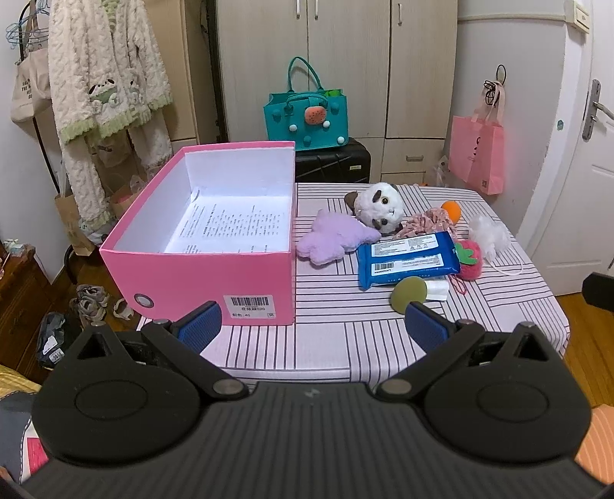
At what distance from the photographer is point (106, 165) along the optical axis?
3.726 ft

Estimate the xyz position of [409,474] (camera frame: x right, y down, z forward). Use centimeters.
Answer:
(1.6, 3.8, 3.2)

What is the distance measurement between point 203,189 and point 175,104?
0.877 m

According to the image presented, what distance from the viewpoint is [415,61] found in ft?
3.344

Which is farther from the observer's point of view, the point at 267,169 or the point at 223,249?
the point at 267,169

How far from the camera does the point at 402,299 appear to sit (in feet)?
1.013

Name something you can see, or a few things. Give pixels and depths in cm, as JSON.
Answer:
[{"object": "blue wipes pack", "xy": [409, 259], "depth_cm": 34.5}, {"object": "green round sponge", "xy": [409, 294], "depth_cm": 30.7}, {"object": "purple plush", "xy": [332, 240], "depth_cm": 37.9}, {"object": "panda plush", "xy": [378, 207], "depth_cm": 39.8}, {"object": "black suitcase", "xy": [334, 165], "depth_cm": 104.0}, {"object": "pink bag", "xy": [476, 154], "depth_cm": 94.6}]

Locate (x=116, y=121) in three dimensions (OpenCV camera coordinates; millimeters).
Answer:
(-648, -387, 738)

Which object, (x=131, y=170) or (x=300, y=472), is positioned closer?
(x=300, y=472)

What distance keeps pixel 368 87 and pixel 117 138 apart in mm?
1164

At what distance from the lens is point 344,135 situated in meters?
1.015

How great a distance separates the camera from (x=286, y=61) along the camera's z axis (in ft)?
3.192

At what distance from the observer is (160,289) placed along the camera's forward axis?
0.265 meters

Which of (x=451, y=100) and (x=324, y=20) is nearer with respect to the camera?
(x=324, y=20)

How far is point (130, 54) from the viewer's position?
29.82 inches

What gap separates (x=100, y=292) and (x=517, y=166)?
179.6 centimetres

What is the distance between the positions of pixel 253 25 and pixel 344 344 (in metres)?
1.113

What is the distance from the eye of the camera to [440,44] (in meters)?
0.970
